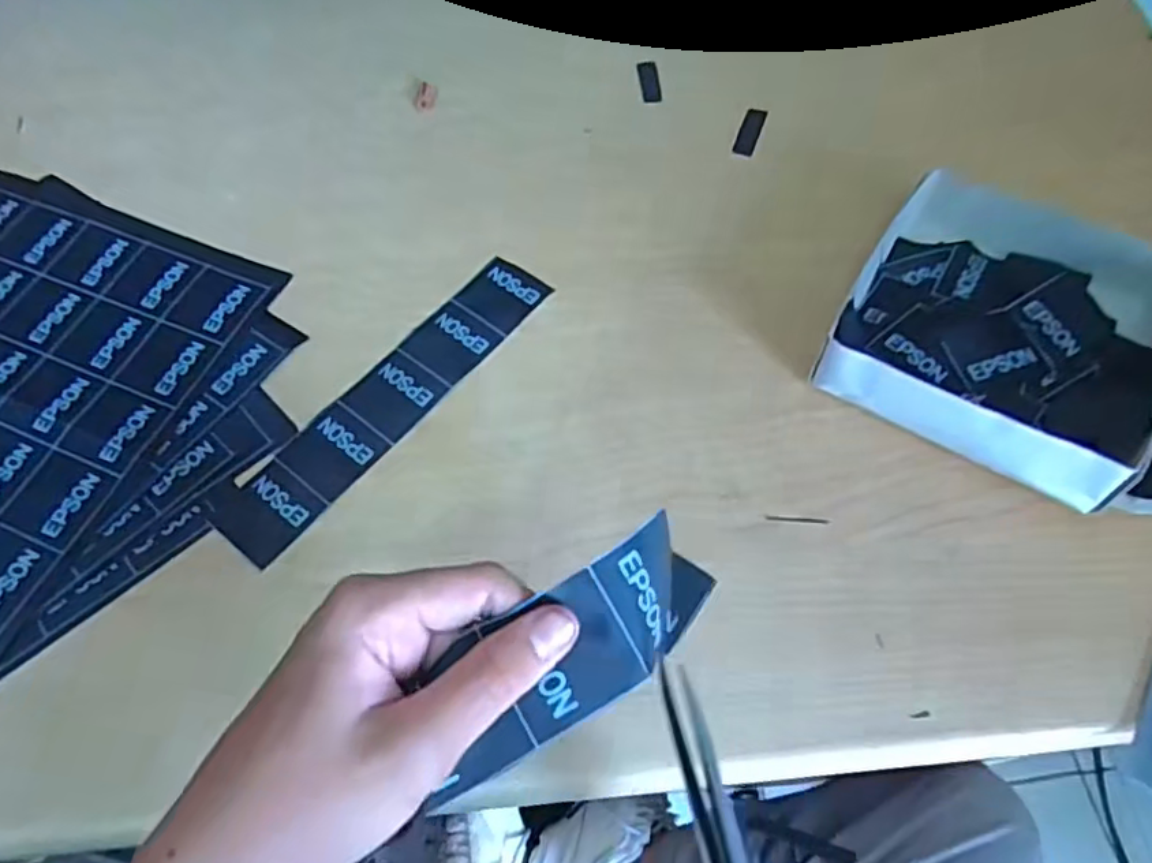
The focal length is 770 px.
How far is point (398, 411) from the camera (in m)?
0.376
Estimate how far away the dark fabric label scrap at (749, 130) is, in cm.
46.7
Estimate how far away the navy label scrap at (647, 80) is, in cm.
48.8
